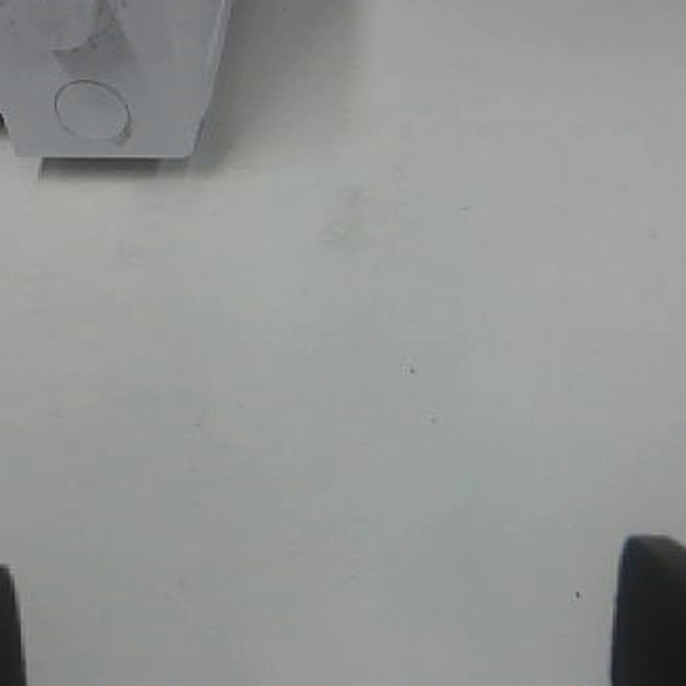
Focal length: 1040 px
Left or right: in which direction does the round button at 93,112 need to move to be horizontally centred, with the camera kept still? Answer: right
Left or right: which lateral move takes the gripper away from the microwave at 63,11? Answer: right
